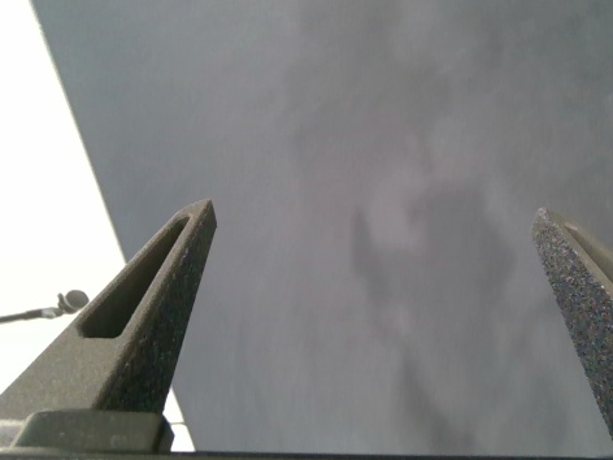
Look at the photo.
How far off is the spot at (578, 81) from whoever took this picture, in centimeters?
29.7
How far off is the spot at (422, 66) from whoever took this picture, in centimeters?
32.9
How far off is the spot at (348, 343) from whoever took this picture, in centimeters?
38.2
How far off is the spot at (186, 118) from whoever took this picture, in centimeters?
39.5
